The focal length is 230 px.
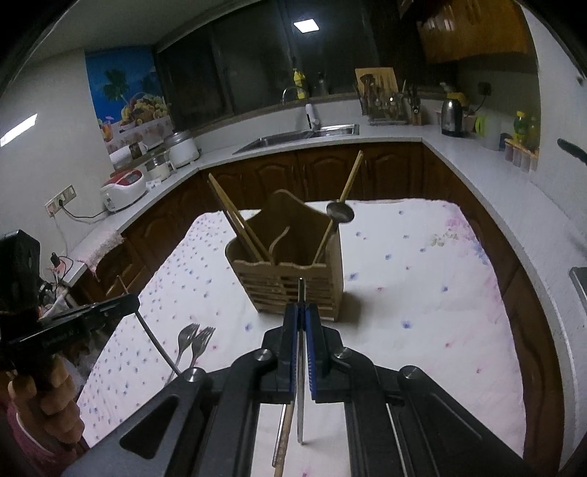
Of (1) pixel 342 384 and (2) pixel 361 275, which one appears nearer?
(1) pixel 342 384

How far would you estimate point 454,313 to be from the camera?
28.0 centimetres

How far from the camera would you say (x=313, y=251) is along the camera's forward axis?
332 mm

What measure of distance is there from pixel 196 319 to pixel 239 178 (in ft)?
3.869

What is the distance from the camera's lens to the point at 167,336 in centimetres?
36.2

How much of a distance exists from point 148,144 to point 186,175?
0.867 meters

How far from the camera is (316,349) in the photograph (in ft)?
0.256

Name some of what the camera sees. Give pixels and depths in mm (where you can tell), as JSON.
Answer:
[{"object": "slim metal utensil handle", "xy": [301, 367]}, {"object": "brown wooden stick", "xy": [284, 437], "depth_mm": 205}, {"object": "metal spoon", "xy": [340, 213], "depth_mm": 257}]

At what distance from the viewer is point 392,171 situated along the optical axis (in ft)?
3.712

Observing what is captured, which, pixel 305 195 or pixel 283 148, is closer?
pixel 283 148

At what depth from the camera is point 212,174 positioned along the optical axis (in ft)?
4.577

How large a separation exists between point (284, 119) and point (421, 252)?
1.606 metres

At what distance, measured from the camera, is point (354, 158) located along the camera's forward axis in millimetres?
1145

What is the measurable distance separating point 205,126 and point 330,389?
2.215 m

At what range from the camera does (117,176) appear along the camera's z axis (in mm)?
1031

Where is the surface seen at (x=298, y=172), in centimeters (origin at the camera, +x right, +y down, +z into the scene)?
(-0.3, -46.2, 127.8)

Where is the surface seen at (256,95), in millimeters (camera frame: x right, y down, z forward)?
(-369, -1352, 1601)

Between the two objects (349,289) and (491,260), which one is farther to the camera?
(491,260)
